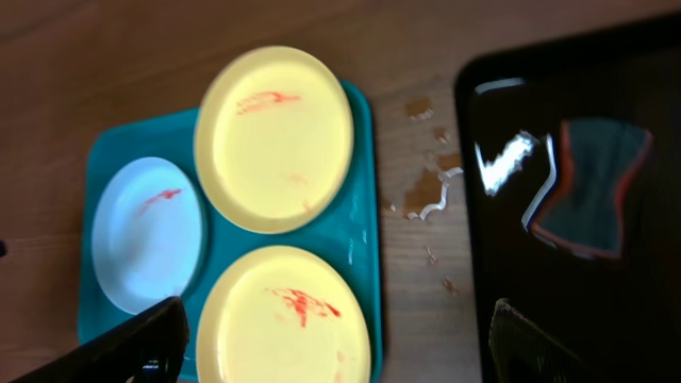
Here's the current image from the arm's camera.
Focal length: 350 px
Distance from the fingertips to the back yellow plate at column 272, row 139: 29.3 cm.
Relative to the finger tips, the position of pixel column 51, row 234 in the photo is higher.
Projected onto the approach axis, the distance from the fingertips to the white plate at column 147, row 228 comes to 30.0 cm.
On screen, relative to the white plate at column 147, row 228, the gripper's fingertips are lower.
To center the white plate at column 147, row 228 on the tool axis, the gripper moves 24.2 cm left and 15.2 cm down.
